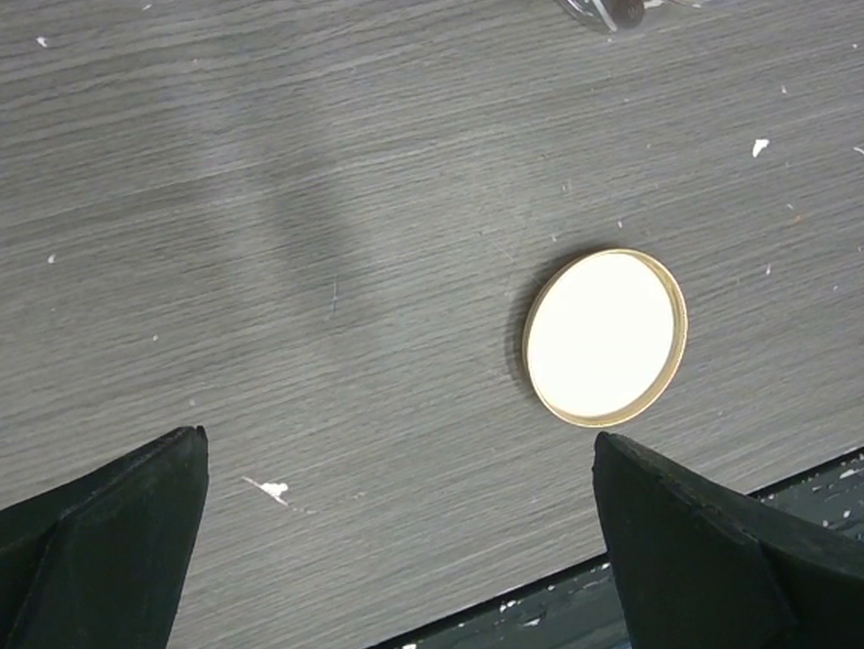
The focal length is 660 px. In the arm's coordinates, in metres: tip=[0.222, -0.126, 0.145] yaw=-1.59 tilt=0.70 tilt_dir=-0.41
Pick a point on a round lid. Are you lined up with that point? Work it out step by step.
Round lid: at (605, 344)
Going straight down, the gripper lands at: (304, 335)
Error right in the image ≈ 0.144 m
Error up in the image ≈ -0.011 m
Image right, in the arm's axes = (cos(yaw), sin(yaw)) = (cos(-1.59), sin(-1.59)) = (-0.019, -1.000)
Image up, in the arm's axes = (-sin(yaw), cos(yaw)) = (1.000, -0.019)
Move = error right × image right + error up × image up = 0.144 × (-0.019, -1.000) + (-0.011) × (1.000, -0.019) = (-0.014, -0.144) m
Goal = tip + move = (0.222, -0.126) + (-0.014, -0.144) = (0.208, -0.270) m
Length of the move = √((-0.014)² + (-0.144)²) = 0.145 m
Lined up (within 0.02 m)? 0.145 ≥ 0.02, so no
